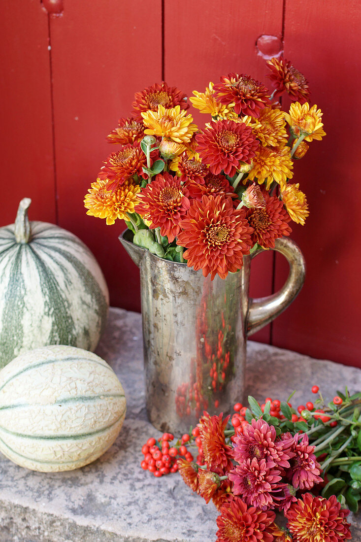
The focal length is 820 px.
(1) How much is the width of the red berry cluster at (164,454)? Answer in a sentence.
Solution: The breadth of the red berry cluster at (164,454) is about 6.3 cm.
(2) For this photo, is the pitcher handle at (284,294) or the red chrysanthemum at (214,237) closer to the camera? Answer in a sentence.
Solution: Weighing the pitcher handle at (284,294) against the red chrysanthemum at (214,237) for camera distance, the nearer is the red chrysanthemum.
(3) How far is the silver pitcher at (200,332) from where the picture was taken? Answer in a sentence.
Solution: Measured from the camera, the silver pitcher at (200,332) is 91.6 cm away.
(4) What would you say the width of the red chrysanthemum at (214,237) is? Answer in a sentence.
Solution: The red chrysanthemum at (214,237) is roughly 8.0 cm across.
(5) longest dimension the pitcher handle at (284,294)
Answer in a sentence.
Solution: At its longest, the pitcher handle at (284,294) measures roughly 11.6 cm.
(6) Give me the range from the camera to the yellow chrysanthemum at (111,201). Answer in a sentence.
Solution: Looking through the camera, the yellow chrysanthemum at (111,201) is about 84.1 cm away.
